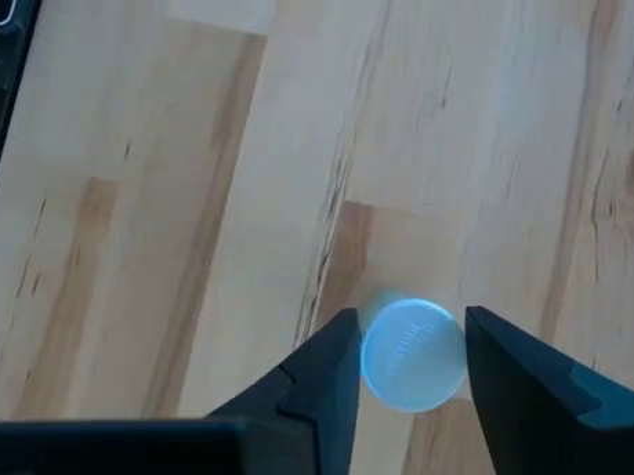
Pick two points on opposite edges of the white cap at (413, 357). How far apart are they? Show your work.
Physical size ≈ 2.6 cm
Opposite edges: (407, 410), (421, 300)
Size in pixels = √((421 − 407)² + (410 − 300)²) = 111 px
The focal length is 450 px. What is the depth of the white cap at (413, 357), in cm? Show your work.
Depth = focal length × physical size ÷ size in pixels = 450 × 2.6 ÷ 111 = 10.5 cm
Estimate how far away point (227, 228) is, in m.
0.170
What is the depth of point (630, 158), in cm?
16.6
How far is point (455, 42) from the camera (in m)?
0.170
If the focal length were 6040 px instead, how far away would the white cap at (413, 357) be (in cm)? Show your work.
Depth = focal length × physical size ÷ size in pixels = 6040 × 2.6 ÷ 111 = 141.5 cm
